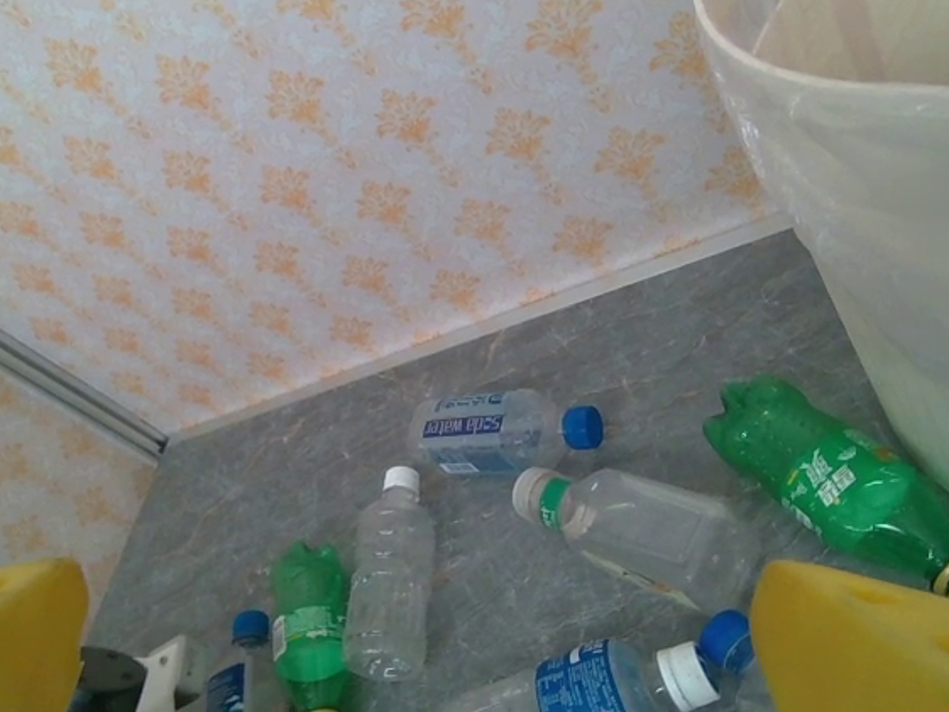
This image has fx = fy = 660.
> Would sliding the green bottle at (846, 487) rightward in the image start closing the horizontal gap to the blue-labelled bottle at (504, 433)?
no
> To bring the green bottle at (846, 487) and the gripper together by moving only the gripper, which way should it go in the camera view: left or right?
right
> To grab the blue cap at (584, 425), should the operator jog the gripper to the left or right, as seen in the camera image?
right
